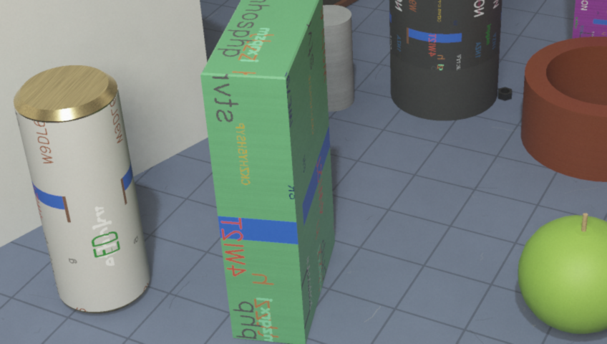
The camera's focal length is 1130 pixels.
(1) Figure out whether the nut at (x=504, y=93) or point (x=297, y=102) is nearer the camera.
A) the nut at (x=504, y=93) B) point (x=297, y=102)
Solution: B) point (x=297, y=102)
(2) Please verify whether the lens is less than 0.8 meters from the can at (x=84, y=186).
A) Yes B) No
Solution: A) Yes
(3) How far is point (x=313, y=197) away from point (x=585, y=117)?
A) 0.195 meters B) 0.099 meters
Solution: A) 0.195 meters
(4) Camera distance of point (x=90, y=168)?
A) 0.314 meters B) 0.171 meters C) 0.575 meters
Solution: C) 0.575 meters
